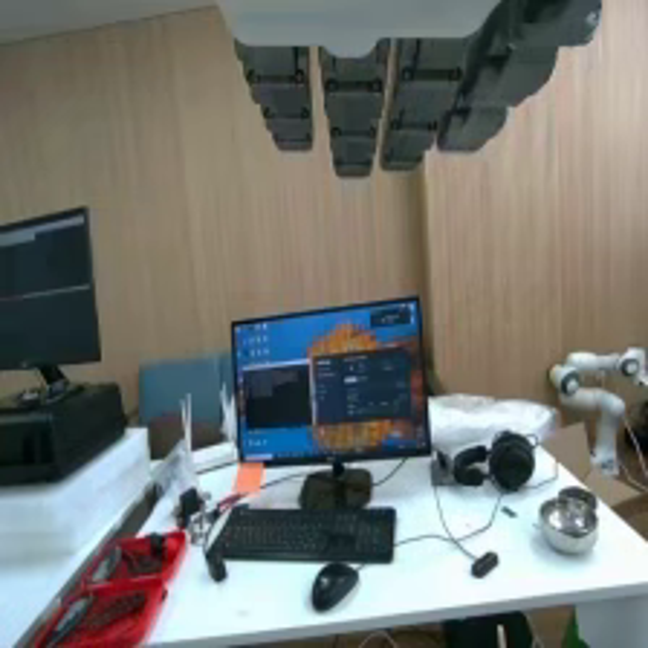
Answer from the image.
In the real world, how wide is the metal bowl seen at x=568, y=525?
I'd estimate 11 cm.
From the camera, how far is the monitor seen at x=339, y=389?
It's roughly 111 cm from the lens.
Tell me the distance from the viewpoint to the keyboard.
The camera is 93 cm from the keyboard.
